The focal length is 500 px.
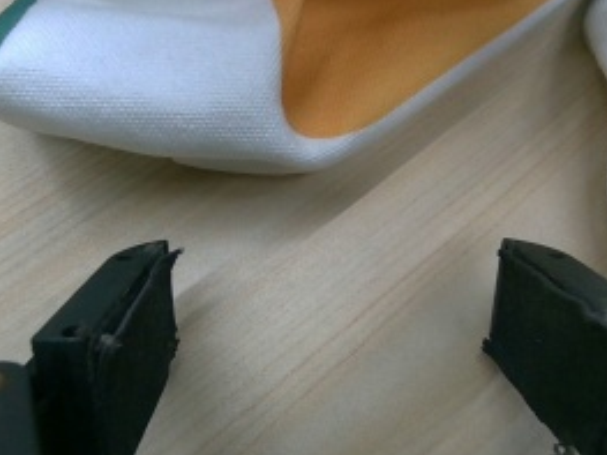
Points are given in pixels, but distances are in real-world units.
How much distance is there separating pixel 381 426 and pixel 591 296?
52mm

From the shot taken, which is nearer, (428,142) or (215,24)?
(215,24)

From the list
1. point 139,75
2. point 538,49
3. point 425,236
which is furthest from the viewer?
point 538,49

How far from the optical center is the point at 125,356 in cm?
7.1

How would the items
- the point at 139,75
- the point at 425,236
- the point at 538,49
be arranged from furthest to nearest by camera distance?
the point at 538,49 > the point at 425,236 > the point at 139,75

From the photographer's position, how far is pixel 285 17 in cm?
10.3

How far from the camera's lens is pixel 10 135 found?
0.417ft

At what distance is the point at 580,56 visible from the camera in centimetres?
14.0

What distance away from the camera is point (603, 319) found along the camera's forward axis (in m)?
0.06

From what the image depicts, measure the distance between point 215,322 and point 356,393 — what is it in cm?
3.4

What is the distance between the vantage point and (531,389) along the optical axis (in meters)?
0.08

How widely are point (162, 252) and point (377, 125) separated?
0.05m

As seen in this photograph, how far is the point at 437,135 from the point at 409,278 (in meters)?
0.04

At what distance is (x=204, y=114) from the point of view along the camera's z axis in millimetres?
96

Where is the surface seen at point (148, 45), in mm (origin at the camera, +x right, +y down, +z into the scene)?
(-30, -36, 97)

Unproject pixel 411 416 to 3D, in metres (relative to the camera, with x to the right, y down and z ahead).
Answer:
(0.022, 0.039, 0.103)

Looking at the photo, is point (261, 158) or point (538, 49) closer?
point (261, 158)

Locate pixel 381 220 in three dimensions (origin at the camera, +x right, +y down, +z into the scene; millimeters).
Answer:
(19, -2, 120)

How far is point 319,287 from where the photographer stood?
0.11 metres

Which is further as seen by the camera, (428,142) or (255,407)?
(428,142)

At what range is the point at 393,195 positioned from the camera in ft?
0.40
